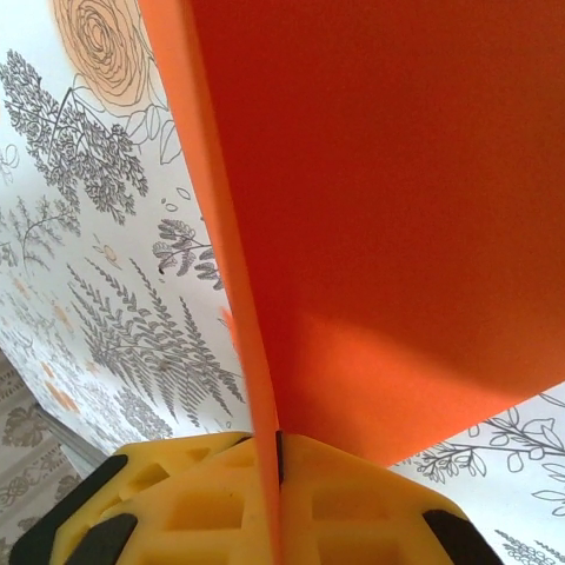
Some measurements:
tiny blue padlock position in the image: no tiny blue padlock in this image
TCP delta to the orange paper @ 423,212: 26 mm right, 48 mm up, 12 mm forward
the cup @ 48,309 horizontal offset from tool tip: no cup visible
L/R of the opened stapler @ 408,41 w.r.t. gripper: not in this picture
